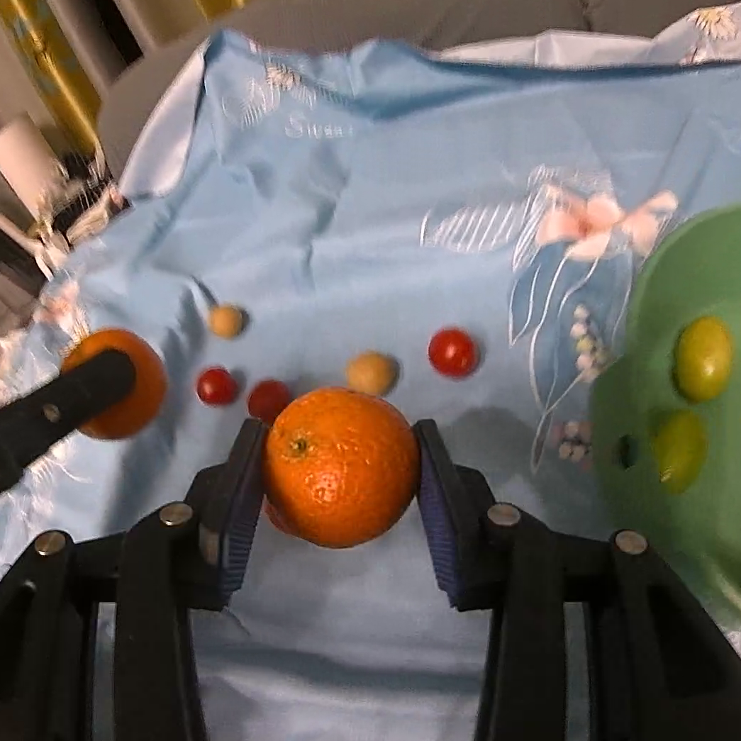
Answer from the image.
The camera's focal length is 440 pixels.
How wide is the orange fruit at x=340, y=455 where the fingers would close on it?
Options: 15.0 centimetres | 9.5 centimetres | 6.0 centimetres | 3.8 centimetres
3.8 centimetres

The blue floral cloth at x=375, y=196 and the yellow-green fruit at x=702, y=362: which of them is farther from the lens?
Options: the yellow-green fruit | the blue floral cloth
the blue floral cloth

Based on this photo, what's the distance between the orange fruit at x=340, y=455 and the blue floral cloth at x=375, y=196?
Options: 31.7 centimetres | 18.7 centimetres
31.7 centimetres

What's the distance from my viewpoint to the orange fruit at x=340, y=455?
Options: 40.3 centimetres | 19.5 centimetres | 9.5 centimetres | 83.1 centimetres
9.5 centimetres

